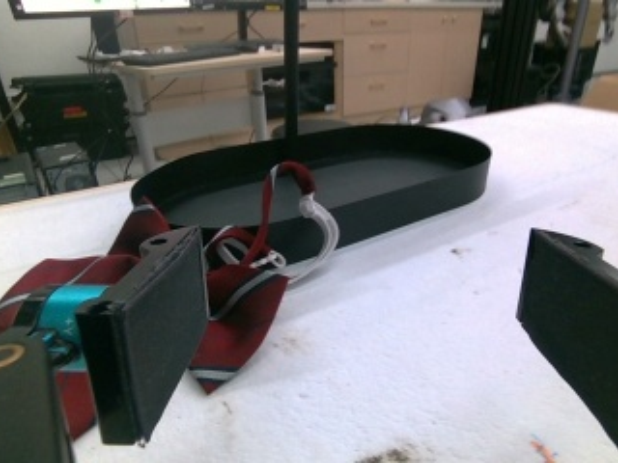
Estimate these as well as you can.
**Could you figure out which of the spot at pixel (547, 27) and the spot at pixel (479, 332) is farther away?**
the spot at pixel (547, 27)

**Please verify whether the lens is less than 0.06m from the spot at pixel (450, 429). (Y/N)**
N

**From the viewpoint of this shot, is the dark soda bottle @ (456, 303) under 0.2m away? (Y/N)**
not in this picture

**Locate the tray and estimate the distance from the camera (m).**
(338, 184), 0.37m

